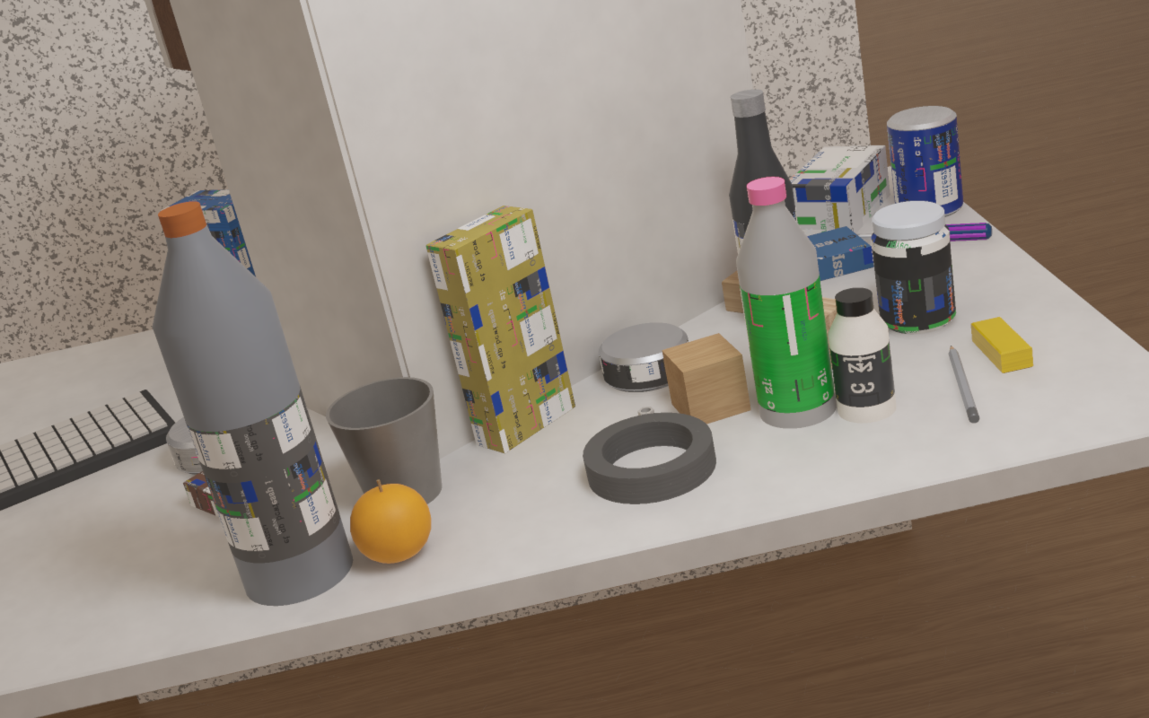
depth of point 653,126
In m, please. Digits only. 1.32
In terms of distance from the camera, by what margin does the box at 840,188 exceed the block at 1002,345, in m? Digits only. 0.32
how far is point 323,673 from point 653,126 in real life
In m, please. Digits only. 1.20
